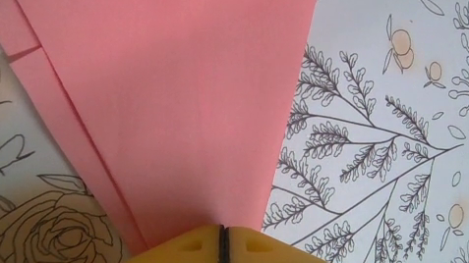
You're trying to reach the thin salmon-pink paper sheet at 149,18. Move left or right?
left
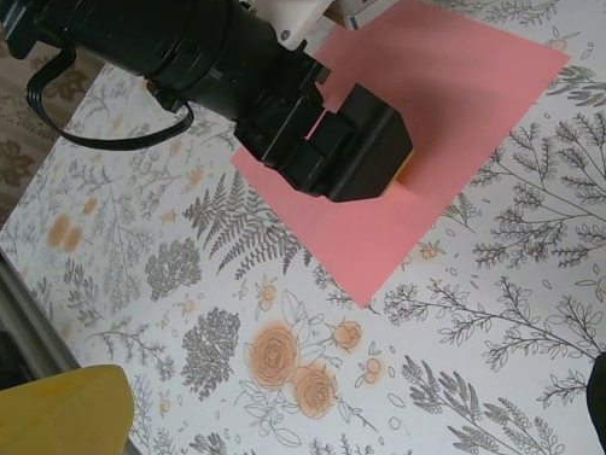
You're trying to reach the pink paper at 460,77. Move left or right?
right
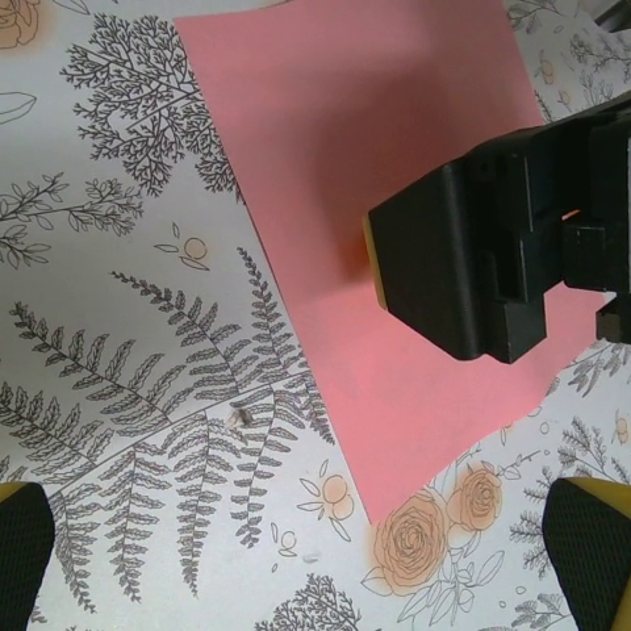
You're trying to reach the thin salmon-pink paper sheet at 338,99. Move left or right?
right
